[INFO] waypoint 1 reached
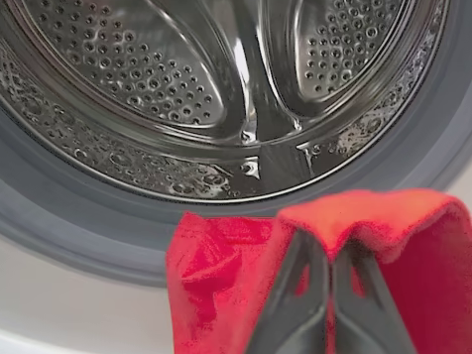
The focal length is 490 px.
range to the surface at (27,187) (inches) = 10.9
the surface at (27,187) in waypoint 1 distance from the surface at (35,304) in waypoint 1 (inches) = 2.7
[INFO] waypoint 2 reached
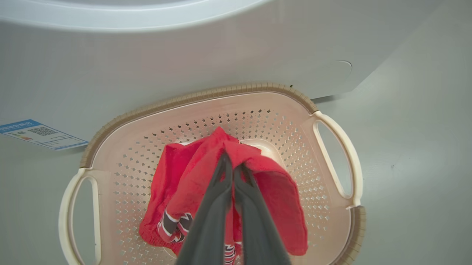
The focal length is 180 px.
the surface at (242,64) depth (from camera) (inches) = 7.6
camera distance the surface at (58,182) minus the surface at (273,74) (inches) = 3.2
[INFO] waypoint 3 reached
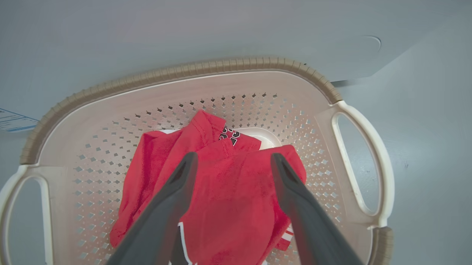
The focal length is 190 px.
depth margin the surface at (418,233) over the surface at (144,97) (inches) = 4.8
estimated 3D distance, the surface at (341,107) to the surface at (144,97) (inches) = 6.7
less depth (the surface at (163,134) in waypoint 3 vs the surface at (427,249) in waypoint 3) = surface at (163,134) in waypoint 3
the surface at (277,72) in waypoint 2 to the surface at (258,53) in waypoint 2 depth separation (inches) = 1.9
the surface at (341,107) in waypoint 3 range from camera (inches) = 6.1
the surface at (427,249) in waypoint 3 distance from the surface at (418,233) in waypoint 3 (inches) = 1.4
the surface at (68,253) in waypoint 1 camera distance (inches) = 11.0
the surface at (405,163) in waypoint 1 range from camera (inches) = 10.0
